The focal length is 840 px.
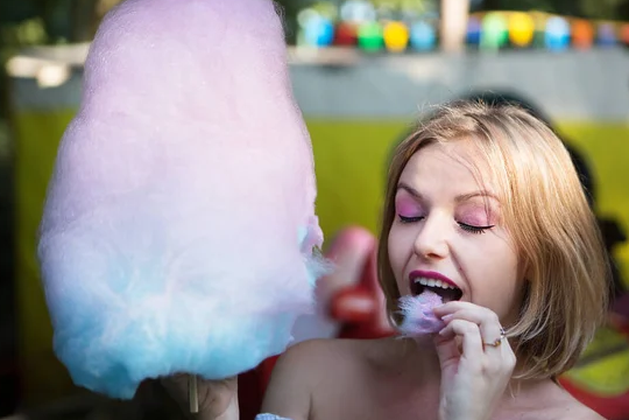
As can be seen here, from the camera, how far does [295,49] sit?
4977mm

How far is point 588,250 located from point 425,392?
34cm

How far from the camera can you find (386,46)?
5.36m

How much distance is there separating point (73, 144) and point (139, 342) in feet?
0.97

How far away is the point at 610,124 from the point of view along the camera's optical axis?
490 centimetres

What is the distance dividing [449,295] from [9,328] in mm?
5685

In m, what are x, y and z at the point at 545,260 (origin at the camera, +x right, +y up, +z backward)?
(0.35, -0.08, -1.25)

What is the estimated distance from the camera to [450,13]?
5.53 meters

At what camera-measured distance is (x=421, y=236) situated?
1.18 metres

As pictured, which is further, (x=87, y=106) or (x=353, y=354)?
(x=353, y=354)

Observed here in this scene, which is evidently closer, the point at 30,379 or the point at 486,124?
the point at 486,124

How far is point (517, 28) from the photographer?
17.9ft

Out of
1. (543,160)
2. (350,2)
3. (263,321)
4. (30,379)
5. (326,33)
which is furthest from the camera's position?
(350,2)

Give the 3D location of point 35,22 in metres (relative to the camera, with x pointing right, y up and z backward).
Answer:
(-2.25, 1.51, -6.78)

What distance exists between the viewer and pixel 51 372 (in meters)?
4.25

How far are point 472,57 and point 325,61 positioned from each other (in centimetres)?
88

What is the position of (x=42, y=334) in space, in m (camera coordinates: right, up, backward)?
(-1.38, -0.63, -4.27)

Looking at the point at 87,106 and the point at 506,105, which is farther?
the point at 506,105

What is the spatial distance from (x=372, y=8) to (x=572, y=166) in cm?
1048

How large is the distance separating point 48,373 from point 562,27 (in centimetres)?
385

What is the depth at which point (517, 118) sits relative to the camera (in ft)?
4.32

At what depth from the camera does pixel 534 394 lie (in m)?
1.28

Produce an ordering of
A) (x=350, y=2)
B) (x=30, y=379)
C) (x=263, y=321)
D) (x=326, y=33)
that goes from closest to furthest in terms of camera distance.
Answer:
1. (x=263, y=321)
2. (x=30, y=379)
3. (x=326, y=33)
4. (x=350, y=2)
